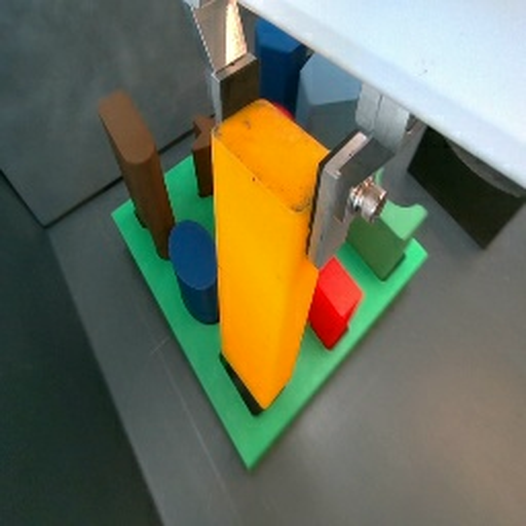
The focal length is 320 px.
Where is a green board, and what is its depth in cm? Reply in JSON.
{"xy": [253, 436], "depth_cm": 25.4}
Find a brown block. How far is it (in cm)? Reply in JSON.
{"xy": [132, 142], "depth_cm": 23.2}
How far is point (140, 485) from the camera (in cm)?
27.7
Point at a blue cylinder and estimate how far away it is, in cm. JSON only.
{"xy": [192, 251], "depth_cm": 25.8}
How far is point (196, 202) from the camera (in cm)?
34.0
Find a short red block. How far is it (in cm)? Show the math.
Position in the image: (337, 294)
Opposite edges: (316, 336), (346, 273)
Apparent size = √((346 − 316)² + (336 − 273)²) = 70 px
Physical size ≈ 5.6 cm
Distance = focal length × physical size ÷ apparent size = 320 × 5.6 ÷ 70 = 25.6 cm
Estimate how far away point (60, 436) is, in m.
0.229
